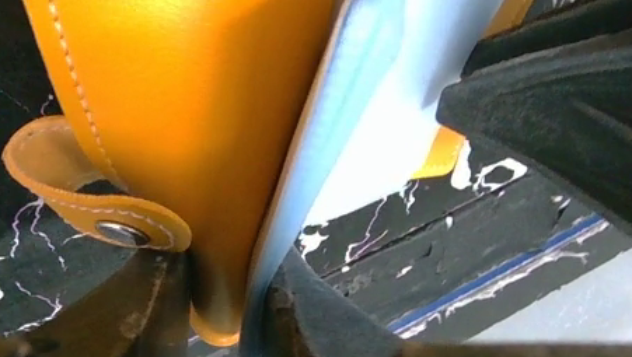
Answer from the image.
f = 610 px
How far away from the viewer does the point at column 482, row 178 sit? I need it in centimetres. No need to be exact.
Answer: 24 cm.
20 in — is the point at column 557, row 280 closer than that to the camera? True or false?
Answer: True
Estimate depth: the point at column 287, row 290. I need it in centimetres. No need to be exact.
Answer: Estimated at 10 cm.
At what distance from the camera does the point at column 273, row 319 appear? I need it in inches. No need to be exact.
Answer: Approximately 3 in.
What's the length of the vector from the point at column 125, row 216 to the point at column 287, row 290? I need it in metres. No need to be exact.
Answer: The distance is about 0.03 m.
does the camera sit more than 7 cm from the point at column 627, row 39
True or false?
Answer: True
